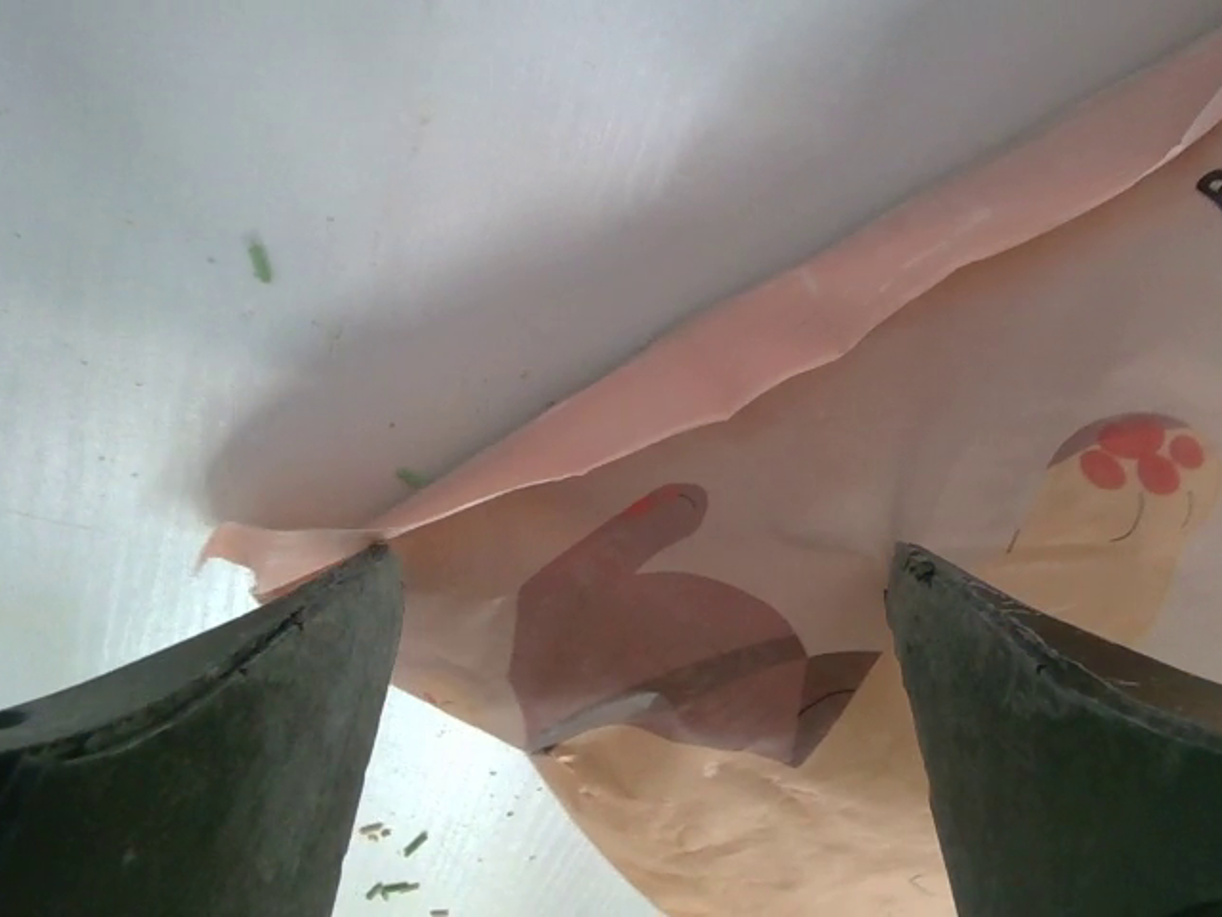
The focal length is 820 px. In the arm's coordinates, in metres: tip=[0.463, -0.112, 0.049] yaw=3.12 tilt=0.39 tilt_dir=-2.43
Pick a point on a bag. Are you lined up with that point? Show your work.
Bag: at (1121, 415)
Where the gripper would land: (622, 513)
Gap right in the image ~ 0.096 m
Gap up in the image ~ 0.015 m
Image right, in the arm's axes = (cos(yaw), sin(yaw)) = (cos(3.12), sin(3.12)) = (-1.000, 0.022)
Image up, in the arm's axes = (-sin(yaw), cos(yaw)) = (-0.022, -1.000)
Move = gap right * image right + gap up * image up = 0.096 * (-1.000, 0.022) + 0.015 * (-0.022, -1.000) = (-0.096, -0.013) m
New position = tip + move = (0.463, -0.112) + (-0.096, -0.013) = (0.367, -0.125) m
Length of the move = sqrt((-0.096)**2 + (-0.013)**2) = 0.097 m
Lined up (within 0.02 m)? 0.097 >= 0.02, so no
